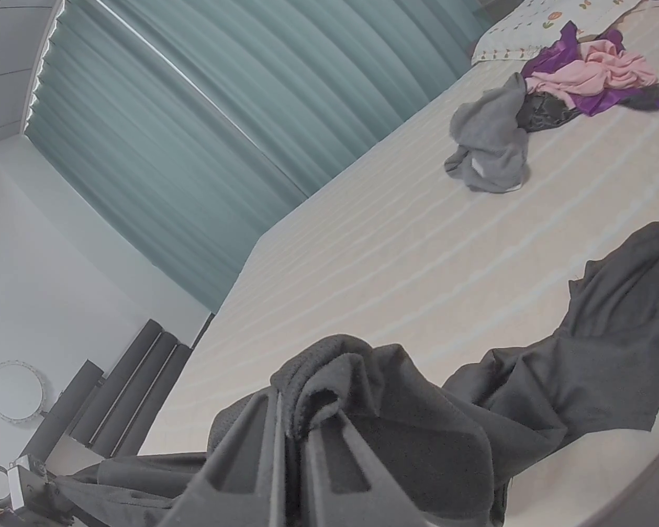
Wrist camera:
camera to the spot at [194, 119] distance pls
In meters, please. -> 1.521 meters, roughly.
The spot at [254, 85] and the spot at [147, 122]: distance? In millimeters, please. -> Somewhere around 872 millimeters.
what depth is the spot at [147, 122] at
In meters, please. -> 1.521 meters, roughly.
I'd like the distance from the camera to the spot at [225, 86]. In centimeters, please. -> Approximately 140.0 centimeters.
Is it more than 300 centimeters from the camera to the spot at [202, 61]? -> Nope.
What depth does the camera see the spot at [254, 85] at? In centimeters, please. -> Roughly 139.8 centimeters.
